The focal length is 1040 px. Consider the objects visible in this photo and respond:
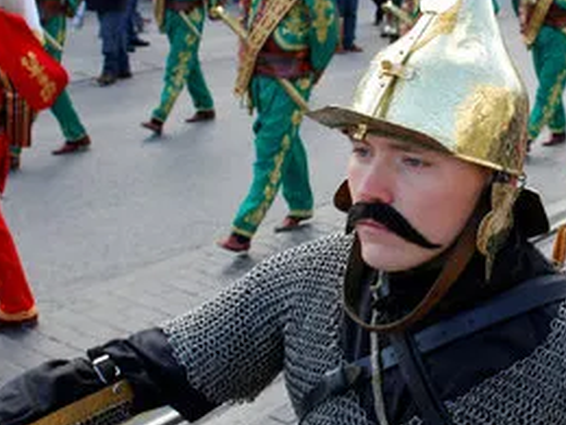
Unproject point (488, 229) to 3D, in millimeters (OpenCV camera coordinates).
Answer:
(361, 31, 1800)

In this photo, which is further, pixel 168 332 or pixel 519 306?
pixel 168 332

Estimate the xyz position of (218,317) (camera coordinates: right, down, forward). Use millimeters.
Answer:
(-129, 214, 2175)

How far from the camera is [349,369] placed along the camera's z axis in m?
1.90

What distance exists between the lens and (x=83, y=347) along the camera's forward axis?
5.79 meters

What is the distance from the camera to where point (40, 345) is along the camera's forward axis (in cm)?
587

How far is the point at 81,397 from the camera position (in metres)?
2.03

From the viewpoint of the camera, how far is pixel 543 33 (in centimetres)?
1025

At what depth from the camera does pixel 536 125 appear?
1012 cm

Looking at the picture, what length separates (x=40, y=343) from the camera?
589 centimetres

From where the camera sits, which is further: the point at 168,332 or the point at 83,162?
the point at 83,162

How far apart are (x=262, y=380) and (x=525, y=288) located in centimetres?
67

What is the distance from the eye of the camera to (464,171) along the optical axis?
71.5 inches

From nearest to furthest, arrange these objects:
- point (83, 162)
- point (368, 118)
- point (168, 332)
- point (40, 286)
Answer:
point (368, 118), point (168, 332), point (40, 286), point (83, 162)

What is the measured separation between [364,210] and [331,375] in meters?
0.33

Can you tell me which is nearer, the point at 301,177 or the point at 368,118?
the point at 368,118

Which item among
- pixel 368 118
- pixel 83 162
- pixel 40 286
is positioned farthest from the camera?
pixel 83 162

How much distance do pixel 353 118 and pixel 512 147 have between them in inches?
11.5

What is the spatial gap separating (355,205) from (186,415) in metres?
0.63

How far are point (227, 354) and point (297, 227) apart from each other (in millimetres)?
5774

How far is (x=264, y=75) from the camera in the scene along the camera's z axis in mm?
7216

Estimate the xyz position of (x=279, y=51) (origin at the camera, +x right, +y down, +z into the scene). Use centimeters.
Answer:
(-2, -111, 718)

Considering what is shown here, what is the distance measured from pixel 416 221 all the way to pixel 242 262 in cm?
533
